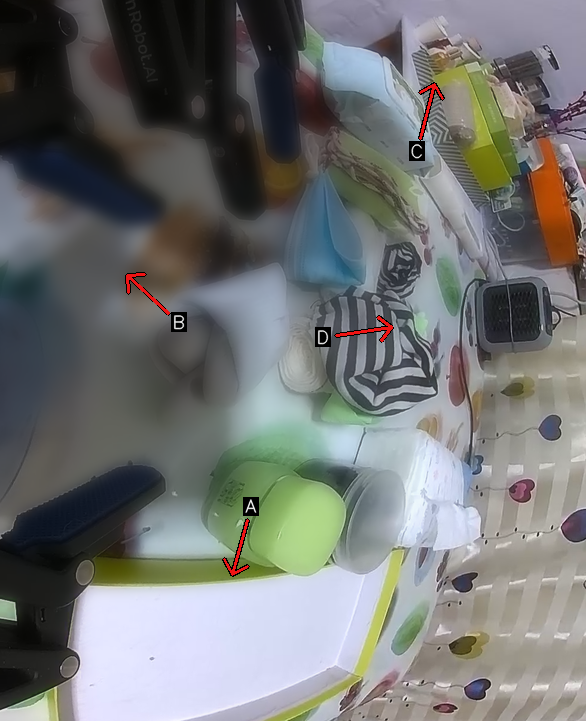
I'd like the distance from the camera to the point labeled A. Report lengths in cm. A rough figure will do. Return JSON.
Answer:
{"answer_cm": 17}
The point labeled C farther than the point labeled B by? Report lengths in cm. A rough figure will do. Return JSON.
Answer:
{"answer_cm": 37}
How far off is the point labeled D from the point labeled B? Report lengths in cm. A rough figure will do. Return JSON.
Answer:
{"answer_cm": 14}
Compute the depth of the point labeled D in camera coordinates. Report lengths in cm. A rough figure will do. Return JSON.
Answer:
{"answer_cm": 20}
